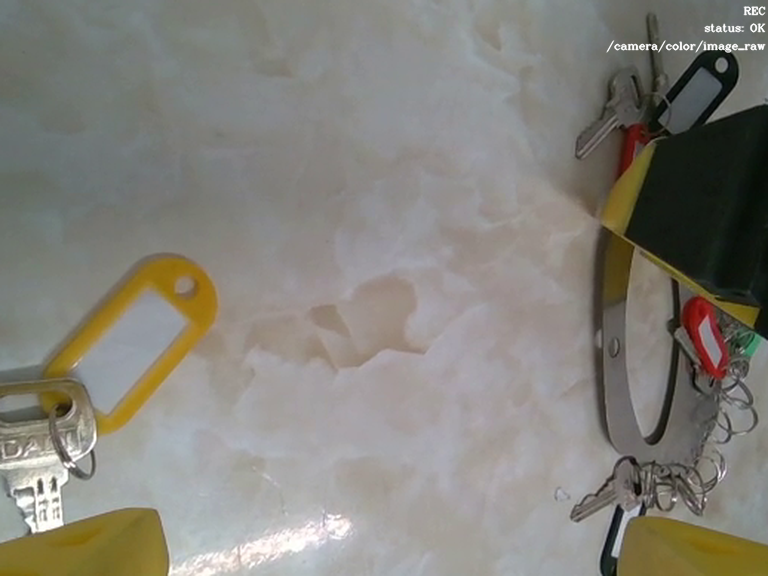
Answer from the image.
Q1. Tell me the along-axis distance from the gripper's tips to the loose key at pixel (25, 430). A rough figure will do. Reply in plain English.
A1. Approximately 4 centimeters.

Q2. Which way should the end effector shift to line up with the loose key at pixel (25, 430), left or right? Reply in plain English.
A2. Easy: left.

